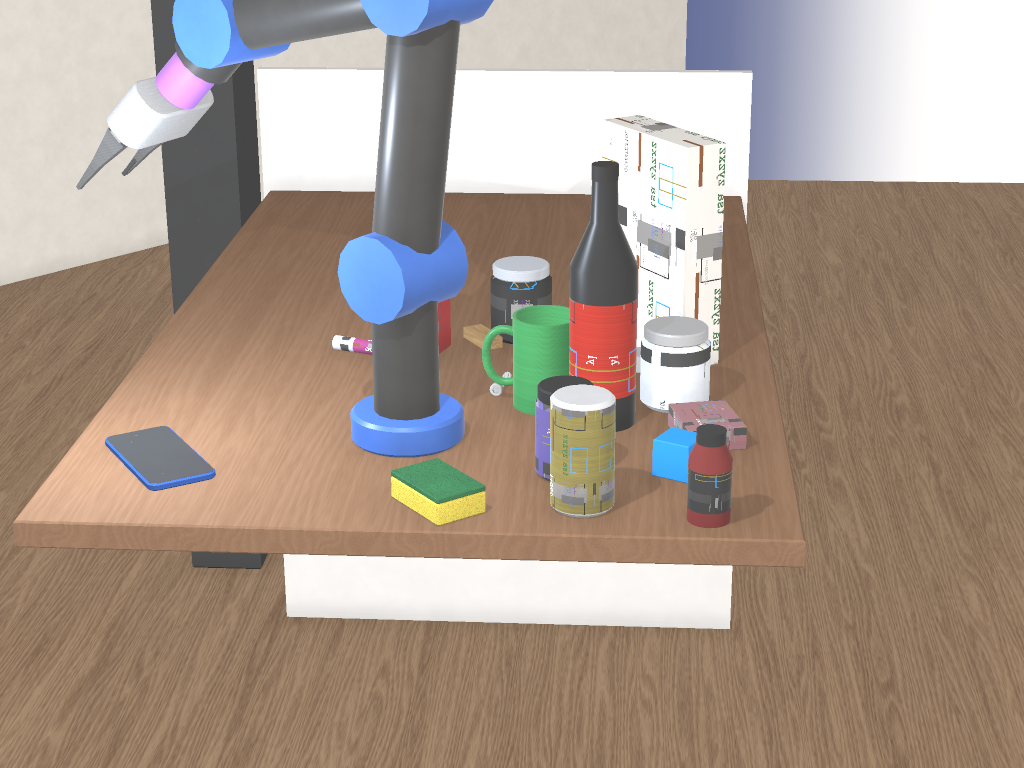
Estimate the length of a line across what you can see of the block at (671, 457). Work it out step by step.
Physical span ≈ 5.5 cm
Opposite edges: (667, 478), (677, 428)
Span in the image = sqrt((677 - 667)^2 + (478 - 428)^2) = 51 px
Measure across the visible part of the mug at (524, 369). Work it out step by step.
Physical span ≈ 12.4 cm
Opposite edges: (524, 412), (526, 307)
Span in the image = sqrt((526 - 524)^2 + (412 - 307)^2) = 105 px
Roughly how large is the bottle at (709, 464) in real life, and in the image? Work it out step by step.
Physical span ≈ 10.4 cm
Opposite edges: (708, 527), (711, 424)
Span in the image = sqrt((711 - 708)^2 + (527 - 424)^2) = 103 px
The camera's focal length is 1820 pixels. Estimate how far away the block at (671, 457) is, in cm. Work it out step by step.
Distance from the camera = focal length * physical span / span in the image = 1820 * 5.5 / 51 = 196.3 cm
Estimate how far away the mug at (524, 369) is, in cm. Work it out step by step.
Distance from the camera = focal length * physical span / span in the image = 1820 * 12.4 / 105 = 214.9 cm
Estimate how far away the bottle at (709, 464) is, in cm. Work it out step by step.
Distance from the camera = focal length * physical span / span in the image = 1820 * 10.4 / 103 = 183.8 cm
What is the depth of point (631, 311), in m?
2.024
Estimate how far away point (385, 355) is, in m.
1.985
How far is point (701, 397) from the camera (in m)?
2.114
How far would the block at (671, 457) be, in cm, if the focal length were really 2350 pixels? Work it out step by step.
Distance from the camera = focal length * physical span / span in the image = 2350 * 5.5 / 51 = 253.4 cm
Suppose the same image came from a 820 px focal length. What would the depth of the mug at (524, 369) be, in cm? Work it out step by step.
Distance from the camera = focal length * physical span / span in the image = 820 * 12.4 / 105 = 96.8 cm
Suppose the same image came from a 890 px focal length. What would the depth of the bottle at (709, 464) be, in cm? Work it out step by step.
Distance from the camera = focal length * physical span / span in the image = 890 * 10.4 / 103 = 89.9 cm
